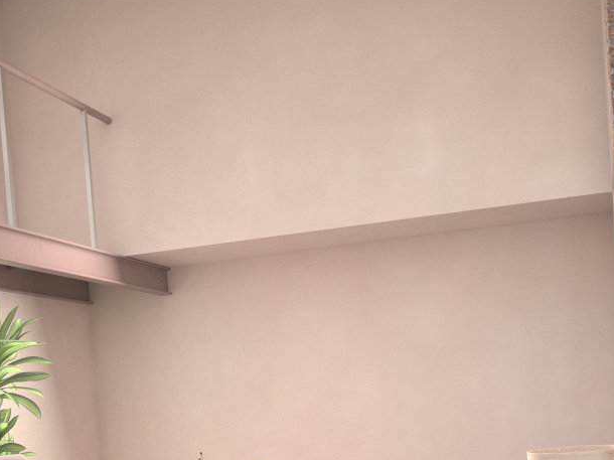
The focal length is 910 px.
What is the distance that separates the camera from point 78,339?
281 inches

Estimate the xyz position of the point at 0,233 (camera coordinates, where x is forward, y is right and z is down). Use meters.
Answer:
(5.32, -1.72, 0.03)

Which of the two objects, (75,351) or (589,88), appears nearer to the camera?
(589,88)

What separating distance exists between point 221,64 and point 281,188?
3.11 feet

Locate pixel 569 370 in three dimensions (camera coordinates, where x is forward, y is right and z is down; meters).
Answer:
(6.12, 1.79, 0.95)

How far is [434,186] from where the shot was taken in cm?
593

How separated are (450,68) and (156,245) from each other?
2284 millimetres

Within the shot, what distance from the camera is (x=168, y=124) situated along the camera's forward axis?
660cm

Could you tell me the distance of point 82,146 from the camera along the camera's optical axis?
22.3 feet

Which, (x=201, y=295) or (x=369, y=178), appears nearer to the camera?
(x=369, y=178)

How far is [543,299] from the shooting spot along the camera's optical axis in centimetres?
626

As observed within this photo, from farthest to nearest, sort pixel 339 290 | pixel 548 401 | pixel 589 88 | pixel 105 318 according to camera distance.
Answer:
pixel 105 318, pixel 339 290, pixel 548 401, pixel 589 88

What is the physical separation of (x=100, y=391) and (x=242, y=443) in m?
1.28

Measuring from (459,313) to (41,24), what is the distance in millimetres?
3620

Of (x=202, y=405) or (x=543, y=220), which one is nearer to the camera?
(x=543, y=220)

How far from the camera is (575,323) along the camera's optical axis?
6.16 metres

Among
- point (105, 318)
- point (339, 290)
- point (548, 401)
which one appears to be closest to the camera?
point (548, 401)

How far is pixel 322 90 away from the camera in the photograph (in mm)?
6277

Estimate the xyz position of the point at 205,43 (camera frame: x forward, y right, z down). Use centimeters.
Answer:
(660, -68, -122)

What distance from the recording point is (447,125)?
19.6 ft

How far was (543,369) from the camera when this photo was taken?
6173 mm

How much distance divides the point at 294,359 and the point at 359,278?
2.54ft

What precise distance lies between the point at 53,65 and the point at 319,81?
2.00m
